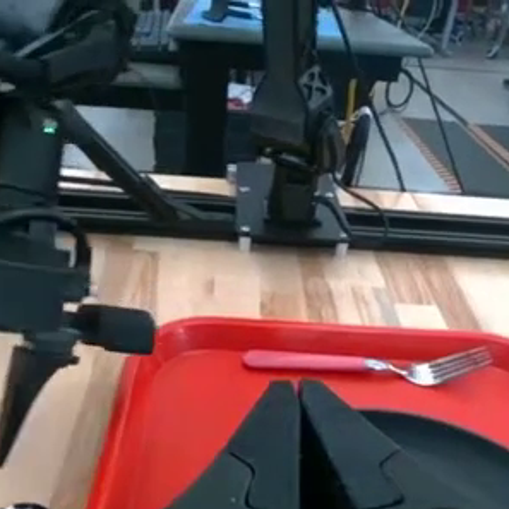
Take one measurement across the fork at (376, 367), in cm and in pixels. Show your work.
Actual span: about 19.0 cm
Edge pixels: (261, 369), (487, 366)
Span in the image = sqrt((487 - 261)^2 + (369 - 366)^2) = 226 px
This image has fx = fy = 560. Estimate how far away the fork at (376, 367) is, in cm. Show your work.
Distance from the camera = focal length * actual span / span in the image = 560 * 19.0 / 226 = 47.1 cm
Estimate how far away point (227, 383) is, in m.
0.43
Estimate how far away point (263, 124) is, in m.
0.54
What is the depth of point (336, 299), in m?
0.54
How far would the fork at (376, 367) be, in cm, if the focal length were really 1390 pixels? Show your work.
Distance from the camera = focal length * actual span / span in the image = 1390 * 19.0 / 226 = 116.9 cm
